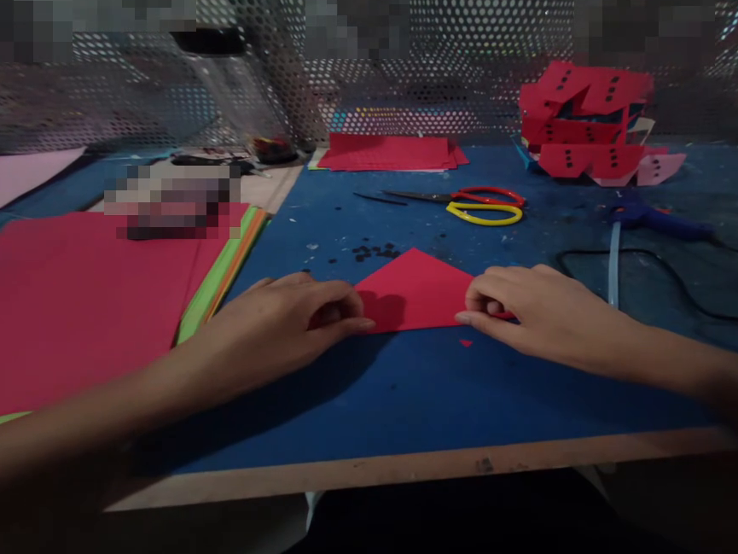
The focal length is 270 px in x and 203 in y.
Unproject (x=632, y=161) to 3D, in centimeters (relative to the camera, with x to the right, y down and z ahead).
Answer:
(35.1, -20.8, 27.7)

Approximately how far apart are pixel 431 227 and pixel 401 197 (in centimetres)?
9.1

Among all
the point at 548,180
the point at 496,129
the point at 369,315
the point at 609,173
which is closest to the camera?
the point at 369,315

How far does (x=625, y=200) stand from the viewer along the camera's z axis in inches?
10.46

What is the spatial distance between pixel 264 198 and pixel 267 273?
0.631 feet

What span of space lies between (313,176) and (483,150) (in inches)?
12.16

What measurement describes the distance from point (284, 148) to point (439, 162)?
256 millimetres

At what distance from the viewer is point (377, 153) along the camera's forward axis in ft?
1.541

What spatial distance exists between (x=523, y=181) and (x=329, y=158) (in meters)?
0.332

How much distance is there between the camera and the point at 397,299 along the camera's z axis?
25.7 centimetres

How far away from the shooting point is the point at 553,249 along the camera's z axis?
258 millimetres

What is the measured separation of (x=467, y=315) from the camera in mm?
211

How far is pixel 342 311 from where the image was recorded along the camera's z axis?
0.799ft

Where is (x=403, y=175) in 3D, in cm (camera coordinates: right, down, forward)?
(5.4, -21.6, 42.4)

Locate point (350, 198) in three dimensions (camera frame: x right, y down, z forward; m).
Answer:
(-0.025, -0.146, 0.392)

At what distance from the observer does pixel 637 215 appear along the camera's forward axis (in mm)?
245

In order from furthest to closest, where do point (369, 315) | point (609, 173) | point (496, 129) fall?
1. point (496, 129)
2. point (609, 173)
3. point (369, 315)

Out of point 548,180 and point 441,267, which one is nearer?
point 441,267

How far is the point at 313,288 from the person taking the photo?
0.208 m

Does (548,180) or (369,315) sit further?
(548,180)

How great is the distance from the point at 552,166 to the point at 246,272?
427 mm

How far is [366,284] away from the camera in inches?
10.97

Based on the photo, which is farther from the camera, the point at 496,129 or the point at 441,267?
the point at 496,129
